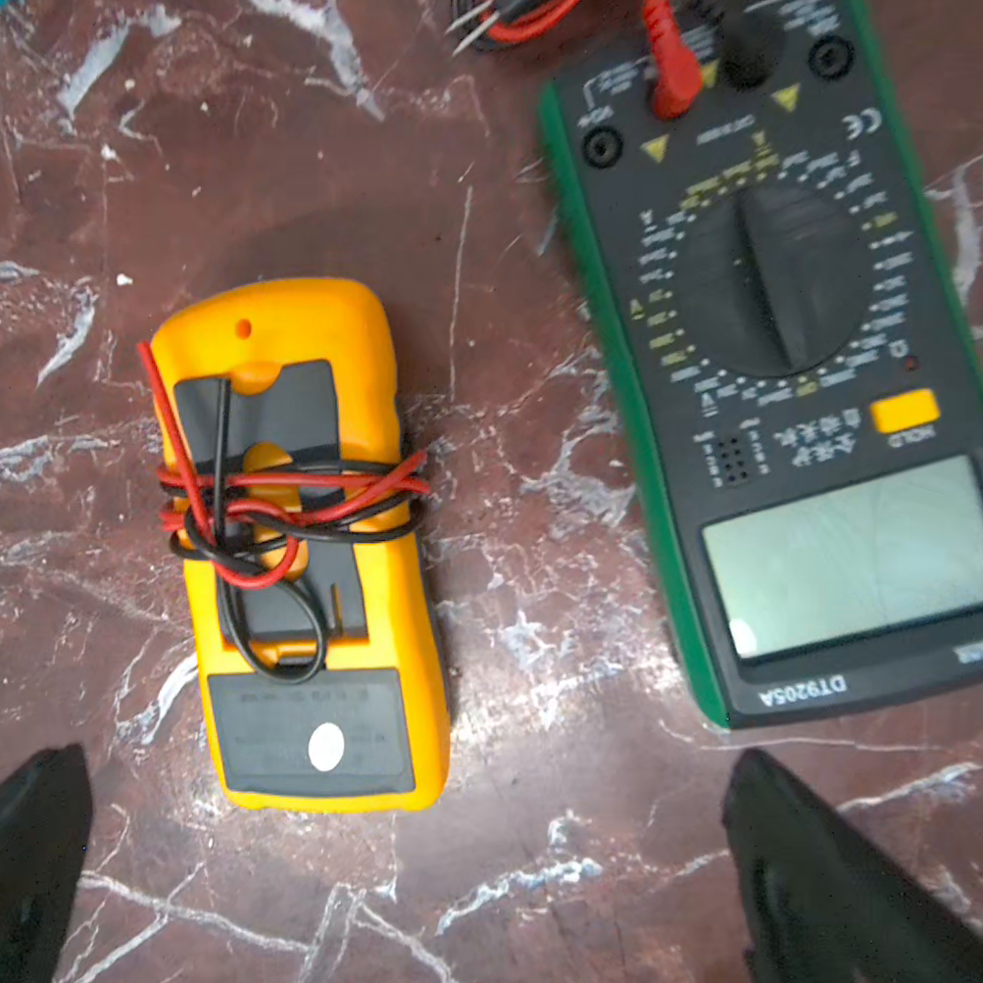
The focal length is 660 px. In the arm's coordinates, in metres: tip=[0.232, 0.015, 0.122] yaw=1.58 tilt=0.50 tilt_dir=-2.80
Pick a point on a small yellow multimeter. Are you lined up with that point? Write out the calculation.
Small yellow multimeter: at (300, 540)
Where the gripper would land: (463, 580)
Error right in the image ~ -0.039 m
Error up in the image ~ 0.018 m
Image right, in the arm's axes = (cos(yaw), sin(yaw)) = (cos(1.58), sin(1.58)) = (-0.009, 1.000)
Image up, in the arm's axes = (-sin(yaw), cos(yaw)) = (-1.000, -0.009)
Move = error right * image right + error up * image up = -0.039 * (-0.009, 1.000) + 0.018 * (-1.000, -0.009) = (-0.018, -0.039) m
Target = tip + move = (0.232, 0.015) + (-0.018, -0.039) = (0.214, -0.024) m
Distance to move = sqrt((-0.018)**2 + (-0.039)**2) = 0.043 m
Lined up (within 0.02 m)? 0.043 >= 0.02, so no
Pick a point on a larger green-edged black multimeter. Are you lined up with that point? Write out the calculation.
Larger green-edged black multimeter: at (795, 337)
Where the gripper would land: (463, 580)
Error right in the image ~ 0.083 m
Error up in the image ~ 0.066 m
Image right, in the arm's axes = (cos(yaw), sin(yaw)) = (cos(1.58), sin(1.58)) = (-0.009, 1.000)
Image up, in the arm's axes = (-sin(yaw), cos(yaw)) = (-1.000, -0.009)
Move = error right * image right + error up * image up = 0.083 * (-0.009, 1.000) + 0.066 * (-1.000, -0.009) = (-0.067, 0.082) m
Target = tip + move = (0.232, 0.015) + (-0.067, 0.082) = (0.165, 0.097) m
Distance to move = sqrt((-0.067)**2 + 0.082**2) = 0.106 m
Lined up (within 0.02 m)? 0.106 >= 0.02, so no
